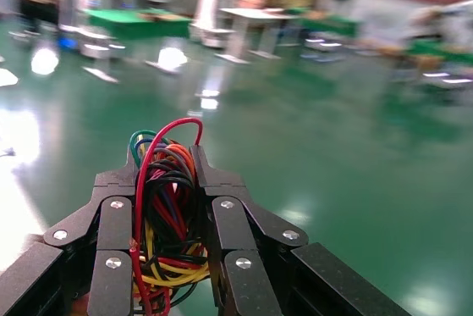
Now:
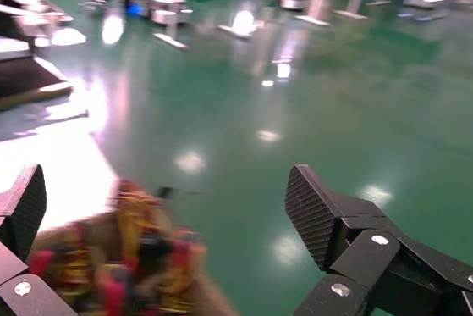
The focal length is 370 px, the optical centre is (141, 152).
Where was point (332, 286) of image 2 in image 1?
on the gripper
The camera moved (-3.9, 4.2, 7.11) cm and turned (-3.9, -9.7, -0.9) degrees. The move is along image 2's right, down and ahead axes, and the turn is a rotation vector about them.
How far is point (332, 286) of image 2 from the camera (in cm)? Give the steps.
In image 1: it moves with the camera, so can't triangulate
Estimated depth ≈ 7.9 cm
